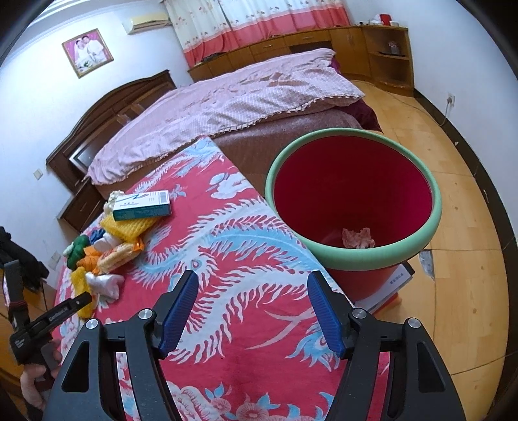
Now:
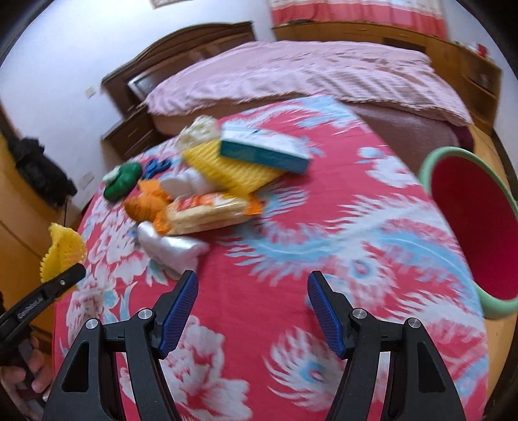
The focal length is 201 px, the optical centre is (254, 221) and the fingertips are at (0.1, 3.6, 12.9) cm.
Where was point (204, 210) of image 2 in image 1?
[112, 255]
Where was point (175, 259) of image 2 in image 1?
[104, 288]
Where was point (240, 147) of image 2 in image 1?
[124, 212]
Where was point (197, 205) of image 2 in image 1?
[110, 253]
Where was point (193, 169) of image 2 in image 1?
[106, 232]
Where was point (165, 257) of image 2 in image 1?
[100, 289]
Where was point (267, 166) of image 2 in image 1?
[144, 218]
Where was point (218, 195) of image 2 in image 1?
[120, 245]
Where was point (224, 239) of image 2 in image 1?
[130, 271]
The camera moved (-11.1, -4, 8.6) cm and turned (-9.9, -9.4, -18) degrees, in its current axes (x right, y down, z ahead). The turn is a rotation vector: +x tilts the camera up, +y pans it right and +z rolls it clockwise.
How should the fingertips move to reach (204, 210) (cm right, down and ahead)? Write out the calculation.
In image 1: (112, 255)
Lens distortion: too large to triangulate
Depth by eye ≈ 15.9 cm
Right of the camera = (x − centre x) × depth ÷ focal length = (204 − 254) × 15.9 ÷ 201 = -4.0 cm
Down from the camera = (y − centre y) × depth ÷ focal length = (210 − 221) × 15.9 ÷ 201 = -0.9 cm
From the fingertips = (right, down, depth) − fingertips = (-4.0, -0.9, 15.9) − (0.1, 3.6, 12.9) = (-4.1, -4.5, 3.0) cm
Between the fingers? no
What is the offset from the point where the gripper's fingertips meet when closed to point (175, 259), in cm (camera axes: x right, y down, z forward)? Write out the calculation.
In image 1: (104, 288)
Lens distortion: too large to triangulate
Depth by eye ≈ 15.1 cm
Right of the camera ≈ -6.4 cm
Down from the camera ≈ 3.0 cm
From the fingertips = (right, down, depth) − fingertips = (-6.4, 3.0, 15.1) − (0.1, 3.6, 12.9) = (-6.5, -0.6, 2.2) cm
Between the fingers? no
